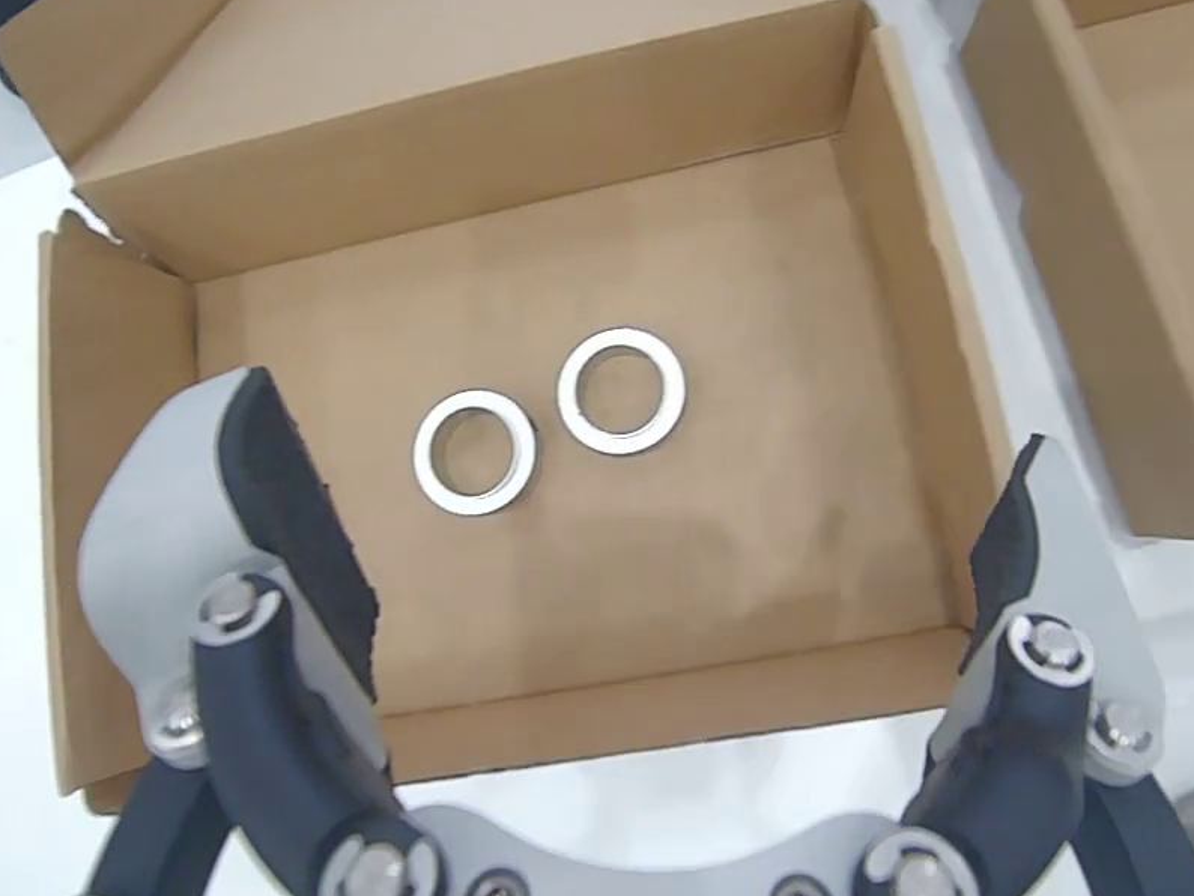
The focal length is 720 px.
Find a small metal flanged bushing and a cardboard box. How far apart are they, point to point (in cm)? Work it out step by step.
Small metal flanged bushing: at (602, 343), depth ≈ 28.2 cm
Cardboard box: at (394, 128), depth ≈ 27.0 cm
Gap across the image ≈ 11.3 cm
Depth gap = 28.2 - 27.0 = 1.2 cm
Distance = √(gap across the image² + depth gap²) = √(11.3² + 1.2²) = 11.4 cm
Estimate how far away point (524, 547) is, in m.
0.286
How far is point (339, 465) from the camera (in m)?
0.302
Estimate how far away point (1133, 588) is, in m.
0.258
